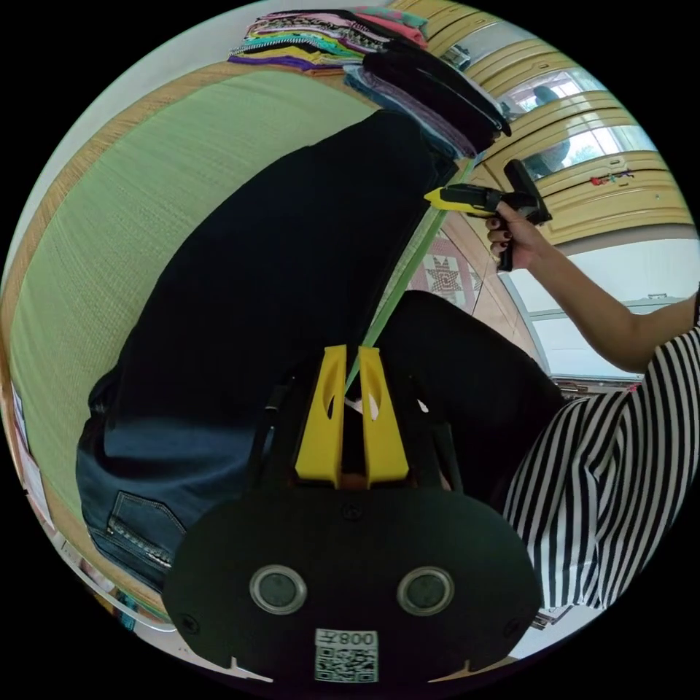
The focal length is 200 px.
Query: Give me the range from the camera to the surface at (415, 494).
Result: 50 millimetres.
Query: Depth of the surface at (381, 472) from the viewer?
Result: 62 millimetres.
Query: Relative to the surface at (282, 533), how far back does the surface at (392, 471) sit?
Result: 22 millimetres.
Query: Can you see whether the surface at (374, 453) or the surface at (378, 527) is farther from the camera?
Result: The surface at (374, 453).
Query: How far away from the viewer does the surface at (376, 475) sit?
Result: 62 millimetres.
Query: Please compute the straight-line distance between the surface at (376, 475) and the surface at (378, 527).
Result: 20 millimetres.
